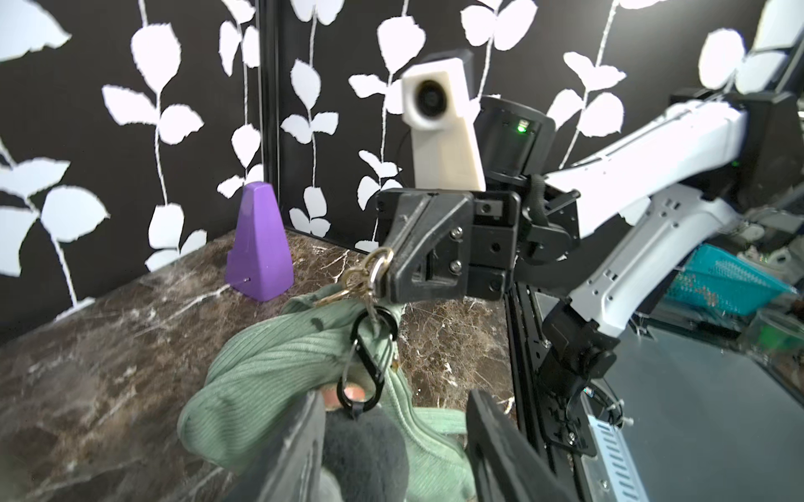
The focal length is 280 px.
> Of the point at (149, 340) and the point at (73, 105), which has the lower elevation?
the point at (149, 340)
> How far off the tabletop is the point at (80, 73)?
~32.0 centimeters
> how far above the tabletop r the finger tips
~29.0 centimeters
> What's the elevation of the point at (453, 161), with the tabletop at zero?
~34.4 centimeters
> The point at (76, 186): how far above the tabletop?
~17.4 centimeters
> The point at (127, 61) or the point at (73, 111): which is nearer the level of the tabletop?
the point at (73, 111)
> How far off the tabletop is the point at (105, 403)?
~0.0 centimeters
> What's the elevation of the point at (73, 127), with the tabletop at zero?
~25.4 centimeters
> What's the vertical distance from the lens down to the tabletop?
~37.7 centimeters
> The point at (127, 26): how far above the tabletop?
~38.7 centimeters
